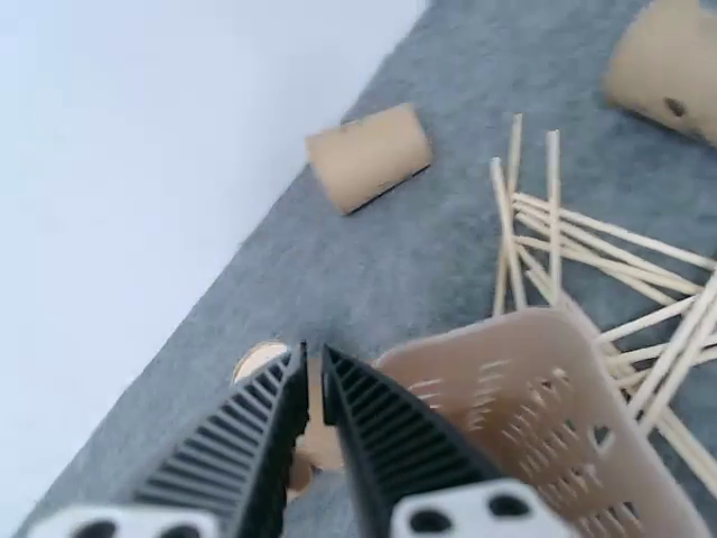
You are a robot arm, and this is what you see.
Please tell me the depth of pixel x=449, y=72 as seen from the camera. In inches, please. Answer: ~18.5 inches
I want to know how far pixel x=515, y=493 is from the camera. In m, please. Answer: ~0.075 metres
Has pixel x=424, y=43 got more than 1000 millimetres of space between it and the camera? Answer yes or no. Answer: no
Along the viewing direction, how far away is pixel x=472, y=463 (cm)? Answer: ~8.6 centimetres
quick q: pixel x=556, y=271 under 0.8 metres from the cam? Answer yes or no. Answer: yes
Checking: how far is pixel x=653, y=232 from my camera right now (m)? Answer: ~0.323 metres
